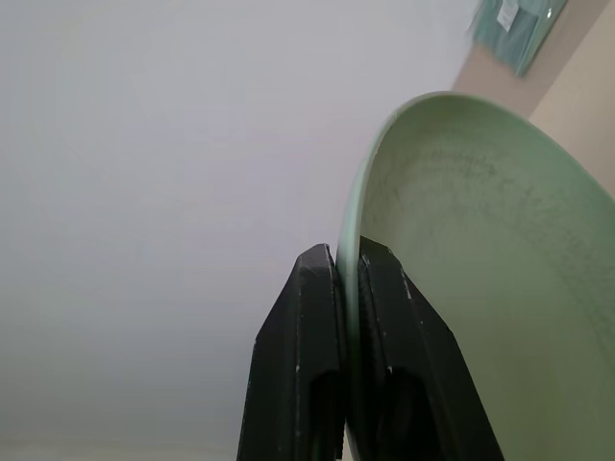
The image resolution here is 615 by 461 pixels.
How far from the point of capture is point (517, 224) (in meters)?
0.17

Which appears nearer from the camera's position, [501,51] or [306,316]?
[306,316]

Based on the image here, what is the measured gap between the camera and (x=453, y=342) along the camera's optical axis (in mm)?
64

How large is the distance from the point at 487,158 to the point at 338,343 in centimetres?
13.2

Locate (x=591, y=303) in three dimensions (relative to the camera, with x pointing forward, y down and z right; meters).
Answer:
(0.173, 0.033, 0.134)

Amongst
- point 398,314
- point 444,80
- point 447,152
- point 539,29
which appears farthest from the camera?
point 444,80

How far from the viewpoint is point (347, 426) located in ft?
0.22

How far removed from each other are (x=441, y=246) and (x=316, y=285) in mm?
84

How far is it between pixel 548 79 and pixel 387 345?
0.46 m

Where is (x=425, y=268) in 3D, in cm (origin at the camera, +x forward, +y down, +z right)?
(13.1, 1.3, 4.3)

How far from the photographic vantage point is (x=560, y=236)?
0.18 m

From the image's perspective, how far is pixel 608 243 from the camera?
0.594ft

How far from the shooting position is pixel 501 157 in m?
0.17

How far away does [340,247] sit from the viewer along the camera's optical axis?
0.08 meters

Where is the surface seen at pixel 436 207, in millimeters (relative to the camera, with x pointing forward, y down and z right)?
(143, -9, 51)

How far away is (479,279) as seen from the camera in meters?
0.15

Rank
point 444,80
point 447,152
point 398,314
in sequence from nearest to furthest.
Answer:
point 398,314 < point 447,152 < point 444,80

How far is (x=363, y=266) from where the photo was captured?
7.6cm

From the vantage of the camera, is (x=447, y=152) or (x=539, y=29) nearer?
(x=447, y=152)

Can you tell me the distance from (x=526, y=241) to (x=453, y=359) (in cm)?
13.2

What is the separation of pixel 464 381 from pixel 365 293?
0.02m

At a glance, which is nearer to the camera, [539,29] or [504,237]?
[504,237]
